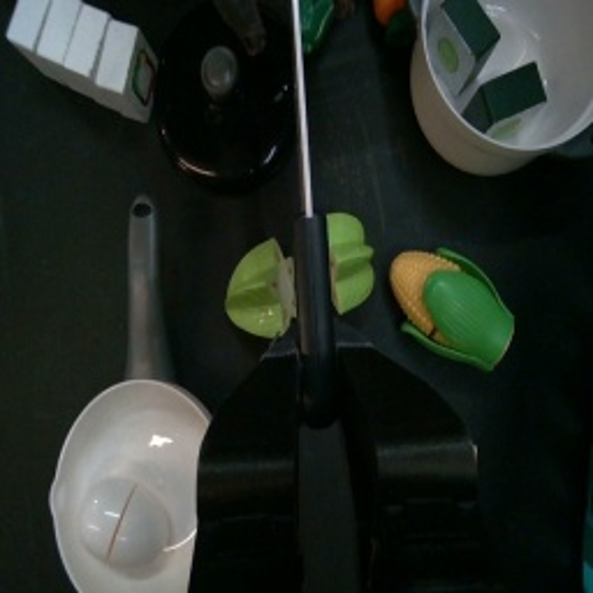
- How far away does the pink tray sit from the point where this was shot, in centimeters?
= Not in this picture.
- Depth estimate for the dark round pot, please. Answer in centimeters.
= 26
- Does the gap between the lens and the halved green vegetable exceed 40 cm?
= Nope.
- Do you have the black table in sight?
= Yep.
- Give the depth of the white pan @ (130, 476) relative to the camera. Answer in centimeters.
= 24
- I'd like the distance from the camera to the spot at (142, 429). Answer in centimeters.
= 24
- Any idea how far the spot at (193, 170) is from the spot at (415, 311), in centimeters?
= 17
